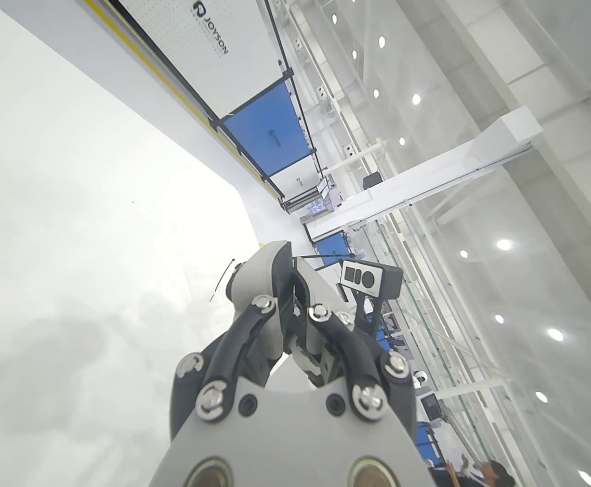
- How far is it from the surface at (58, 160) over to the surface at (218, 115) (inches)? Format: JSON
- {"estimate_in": 69.5}
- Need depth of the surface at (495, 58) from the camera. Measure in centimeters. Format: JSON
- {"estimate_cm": 234.4}
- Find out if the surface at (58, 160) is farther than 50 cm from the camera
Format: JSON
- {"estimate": false}
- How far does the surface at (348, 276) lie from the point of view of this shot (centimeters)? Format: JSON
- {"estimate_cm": 24.3}
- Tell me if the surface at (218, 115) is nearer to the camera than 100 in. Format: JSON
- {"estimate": true}
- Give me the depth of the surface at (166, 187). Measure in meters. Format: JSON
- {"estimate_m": 0.377}
